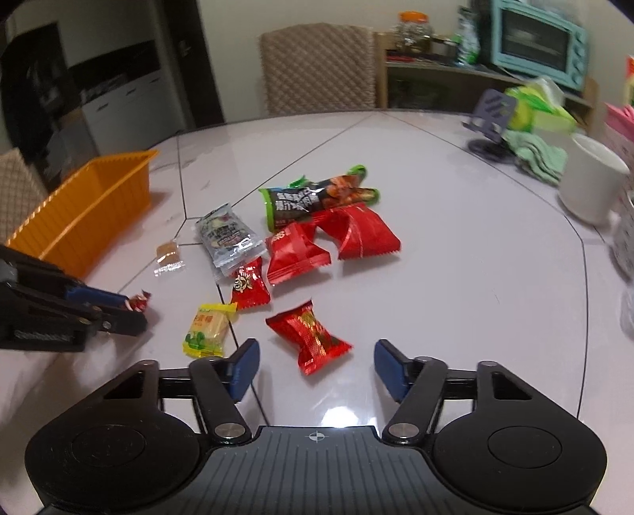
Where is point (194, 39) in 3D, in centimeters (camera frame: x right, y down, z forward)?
(-123.5, -235.8, 208.7)

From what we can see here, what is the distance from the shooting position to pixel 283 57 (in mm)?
894

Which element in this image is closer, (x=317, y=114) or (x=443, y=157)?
(x=443, y=157)

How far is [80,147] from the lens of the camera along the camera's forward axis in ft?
5.185

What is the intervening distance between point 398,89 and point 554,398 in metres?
1.321

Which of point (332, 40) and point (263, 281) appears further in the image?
point (332, 40)

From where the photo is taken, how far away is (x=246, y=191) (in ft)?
1.106

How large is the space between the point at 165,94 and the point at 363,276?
3232 mm

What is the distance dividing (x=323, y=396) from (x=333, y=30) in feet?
3.789

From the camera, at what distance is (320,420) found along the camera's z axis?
0.157m

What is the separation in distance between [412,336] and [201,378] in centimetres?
14.5

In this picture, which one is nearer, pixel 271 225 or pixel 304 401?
pixel 304 401

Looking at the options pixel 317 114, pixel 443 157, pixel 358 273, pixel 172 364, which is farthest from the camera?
pixel 317 114

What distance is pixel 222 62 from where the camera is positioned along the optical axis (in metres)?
1.093

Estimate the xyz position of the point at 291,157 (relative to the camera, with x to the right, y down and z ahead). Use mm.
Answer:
(-36, -163, 390)

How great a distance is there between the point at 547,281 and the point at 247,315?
0.252 m

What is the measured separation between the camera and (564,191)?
0.834 feet

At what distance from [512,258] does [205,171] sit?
15.99 inches

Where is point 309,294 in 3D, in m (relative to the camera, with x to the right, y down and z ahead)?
(-0.006, 0.015, 0.221)

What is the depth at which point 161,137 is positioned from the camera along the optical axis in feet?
8.001

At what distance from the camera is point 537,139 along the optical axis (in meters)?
0.304

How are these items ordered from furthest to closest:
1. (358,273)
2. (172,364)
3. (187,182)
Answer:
(187,182) > (358,273) > (172,364)

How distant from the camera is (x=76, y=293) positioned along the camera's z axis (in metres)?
0.167
